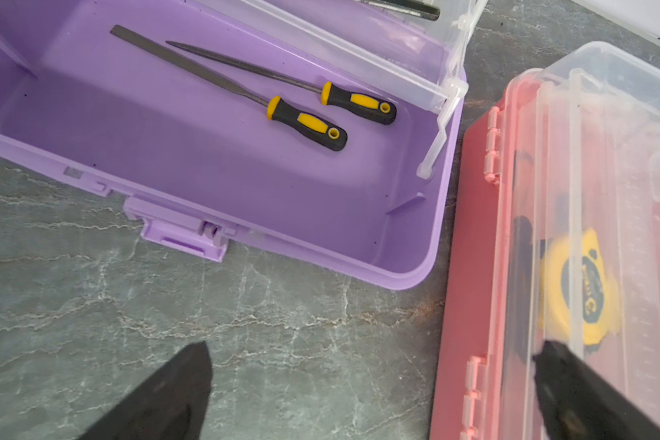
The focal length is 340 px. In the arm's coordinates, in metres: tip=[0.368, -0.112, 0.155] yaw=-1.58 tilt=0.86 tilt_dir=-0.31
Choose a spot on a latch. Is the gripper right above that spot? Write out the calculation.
Latch: at (190, 230)
Where the gripper would land: (294, 325)
Error right in the image ≈ -0.061 m
Error up in the image ≈ 0.044 m
Image right, in the arm's axes = (cos(yaw), sin(yaw)) = (cos(-1.58), sin(-1.58)) = (-0.009, -1.000)
Image up, in the arm's axes = (-sin(yaw), cos(yaw)) = (1.000, -0.009)
Move = error right × image right + error up × image up = -0.061 × (-0.009, -1.000) + 0.044 × (1.000, -0.009) = (0.045, 0.061) m
Target = tip + move = (0.368, -0.112) + (0.045, 0.061) = (0.413, -0.051) m
Length of the move = √(0.045² + 0.061²) = 0.076 m
Lined up (within 0.02 m)? 0.076 ≥ 0.02, so no
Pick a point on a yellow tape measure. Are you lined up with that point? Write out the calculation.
Yellow tape measure: at (558, 303)
Where the gripper would land: (294, 325)
Error right in the image ≈ 0.113 m
Error up in the image ≈ 0.014 m
Image right, in the arm's axes = (cos(yaw), sin(yaw)) = (cos(-1.58), sin(-1.58)) = (-0.009, -1.000)
Image up, in the arm's axes = (-sin(yaw), cos(yaw)) = (1.000, -0.009)
Move = error right × image right + error up × image up = 0.113 × (-0.009, -1.000) + 0.014 × (1.000, -0.009) = (0.013, -0.113) m
Target = tip + move = (0.368, -0.112) + (0.013, -0.113) = (0.381, -0.225) m
Length of the move = √(0.013² + (-0.113)²) = 0.114 m
Lined up (within 0.02 m)? 0.114 ≥ 0.02, so no
